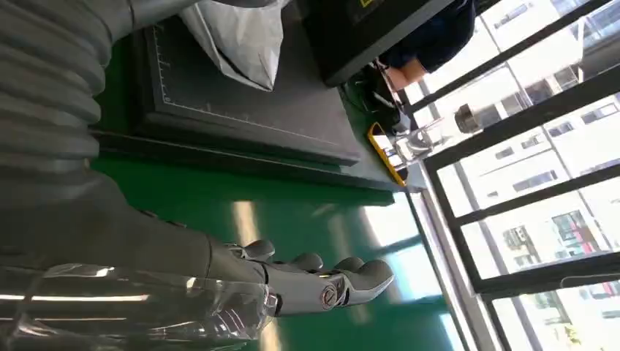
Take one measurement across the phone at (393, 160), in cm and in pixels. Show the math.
Real size: about 16.4 cm
Endpoints: (371, 126), (406, 179)
Size in pixels = sqrt((406 - 371)^2 + (179 - 126)^2) = 64 px
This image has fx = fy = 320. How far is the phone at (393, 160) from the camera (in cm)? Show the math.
Depth = focal length * real size / size in pixels = 320 * 16.4 / 64 = 82.0 cm
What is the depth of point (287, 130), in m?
0.444
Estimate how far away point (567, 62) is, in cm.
314.3
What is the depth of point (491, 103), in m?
3.632
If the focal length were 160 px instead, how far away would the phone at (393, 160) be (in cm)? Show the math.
Depth = focal length * real size / size in pixels = 160 * 16.4 / 64 = 41.0 cm
